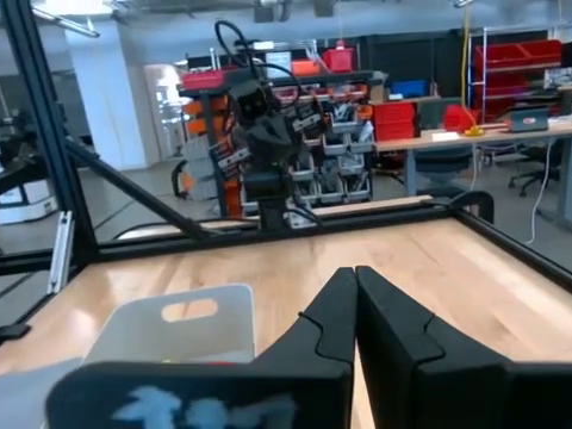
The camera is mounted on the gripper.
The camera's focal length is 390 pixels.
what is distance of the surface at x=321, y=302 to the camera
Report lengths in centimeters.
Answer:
8
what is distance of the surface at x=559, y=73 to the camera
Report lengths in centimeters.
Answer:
359
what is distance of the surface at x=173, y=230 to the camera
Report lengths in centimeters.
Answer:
81
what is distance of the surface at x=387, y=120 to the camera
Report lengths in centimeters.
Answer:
239
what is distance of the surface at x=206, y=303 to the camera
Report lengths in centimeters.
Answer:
44
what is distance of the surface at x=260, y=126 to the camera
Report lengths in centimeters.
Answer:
55
